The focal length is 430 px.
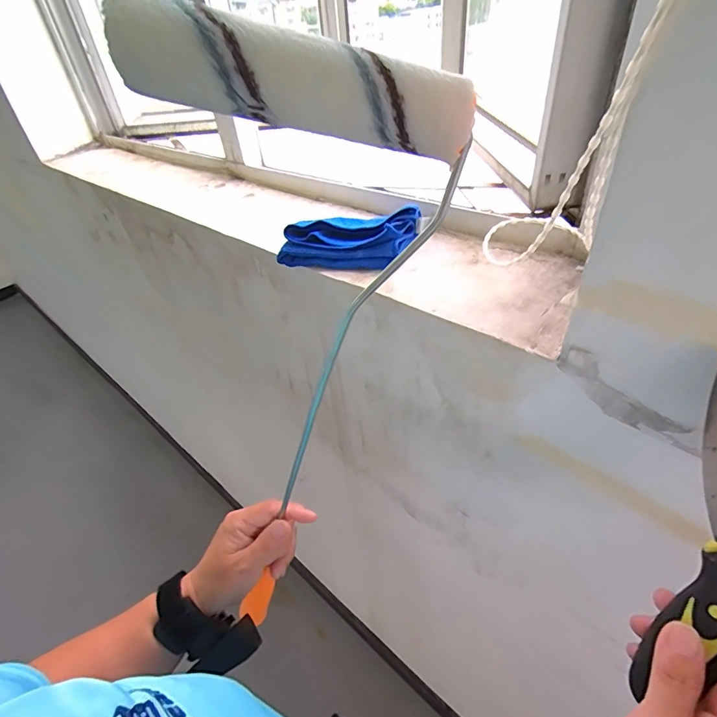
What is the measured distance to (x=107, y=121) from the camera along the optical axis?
1019 millimetres

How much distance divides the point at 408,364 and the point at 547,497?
0.18 m

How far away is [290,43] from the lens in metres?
0.17

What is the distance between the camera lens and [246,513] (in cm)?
37.3

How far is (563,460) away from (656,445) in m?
0.07

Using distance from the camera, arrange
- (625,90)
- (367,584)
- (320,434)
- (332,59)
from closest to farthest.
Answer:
1. (332,59)
2. (625,90)
3. (320,434)
4. (367,584)

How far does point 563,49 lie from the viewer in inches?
14.35

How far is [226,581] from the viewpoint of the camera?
14.18 inches

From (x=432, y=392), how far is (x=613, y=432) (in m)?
0.16

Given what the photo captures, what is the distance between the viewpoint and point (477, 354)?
36.1cm

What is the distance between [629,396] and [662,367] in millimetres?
29

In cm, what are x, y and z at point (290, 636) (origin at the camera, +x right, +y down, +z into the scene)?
(-20.6, 84.3, 130.4)

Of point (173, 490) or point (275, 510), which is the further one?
point (173, 490)

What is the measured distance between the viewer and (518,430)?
0.37m

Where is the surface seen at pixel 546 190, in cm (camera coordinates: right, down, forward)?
(19.4, -17.2, 44.2)

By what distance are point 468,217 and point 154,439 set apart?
1.91 meters

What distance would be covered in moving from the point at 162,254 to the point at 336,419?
433 mm

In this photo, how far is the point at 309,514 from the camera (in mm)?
371

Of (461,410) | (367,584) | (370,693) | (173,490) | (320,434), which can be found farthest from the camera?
(173,490)

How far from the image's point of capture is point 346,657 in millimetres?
1250

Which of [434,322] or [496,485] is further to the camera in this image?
[496,485]

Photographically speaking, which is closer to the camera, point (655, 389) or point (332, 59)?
point (332, 59)

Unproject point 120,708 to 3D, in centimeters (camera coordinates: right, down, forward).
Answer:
(-11.4, 16.7, 20.6)
